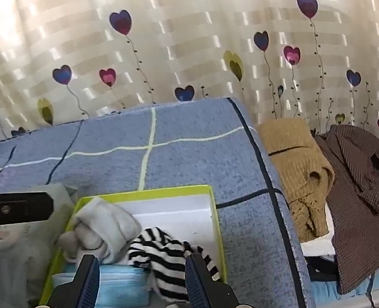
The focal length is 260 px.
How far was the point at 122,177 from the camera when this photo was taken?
0.366m

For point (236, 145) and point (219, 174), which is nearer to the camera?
point (219, 174)

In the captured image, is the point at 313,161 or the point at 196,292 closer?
the point at 196,292

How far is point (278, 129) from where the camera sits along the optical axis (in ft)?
1.805

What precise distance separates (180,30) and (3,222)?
0.542 m

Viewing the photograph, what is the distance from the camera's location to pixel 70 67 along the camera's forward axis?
21.36 inches

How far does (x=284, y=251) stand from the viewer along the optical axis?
222 millimetres

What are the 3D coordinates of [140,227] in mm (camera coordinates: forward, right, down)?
(274, -53, 80)

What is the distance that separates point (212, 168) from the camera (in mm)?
353

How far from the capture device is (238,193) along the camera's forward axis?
0.995ft

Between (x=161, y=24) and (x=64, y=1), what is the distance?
23.3cm

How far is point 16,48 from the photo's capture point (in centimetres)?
51.3

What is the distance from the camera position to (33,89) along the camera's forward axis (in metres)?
0.568

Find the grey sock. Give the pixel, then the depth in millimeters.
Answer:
(105, 230), 220 millimeters

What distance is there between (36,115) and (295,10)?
71.7 centimetres

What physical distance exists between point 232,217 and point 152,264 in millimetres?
120

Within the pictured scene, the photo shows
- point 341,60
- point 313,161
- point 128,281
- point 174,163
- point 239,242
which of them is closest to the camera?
point 128,281

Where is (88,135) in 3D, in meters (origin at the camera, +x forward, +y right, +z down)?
(0.506, -0.202, -0.041)
